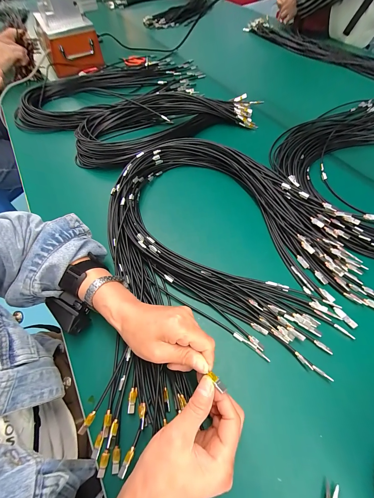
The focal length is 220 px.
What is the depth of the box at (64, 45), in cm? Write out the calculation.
Opposite edges: (39, 13), (58, 78)
Actual size ≈ 22.9 cm
Apparent size = √((58 - 39)² + (78 - 13)²) = 68 px
Depth = focal length · actual size / apparent size = 220 · 22.9 / 68 = 74.1 cm
